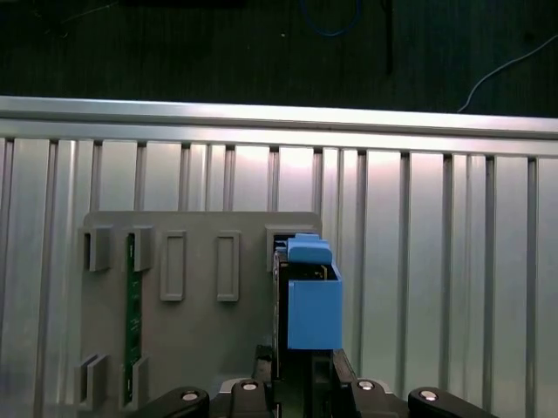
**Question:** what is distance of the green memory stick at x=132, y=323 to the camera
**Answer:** About 10.9 inches

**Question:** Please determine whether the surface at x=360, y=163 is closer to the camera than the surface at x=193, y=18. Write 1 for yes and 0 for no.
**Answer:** 1

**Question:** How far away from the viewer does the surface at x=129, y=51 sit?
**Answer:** About 44.5 inches

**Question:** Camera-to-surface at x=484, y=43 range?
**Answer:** About 45.7 inches

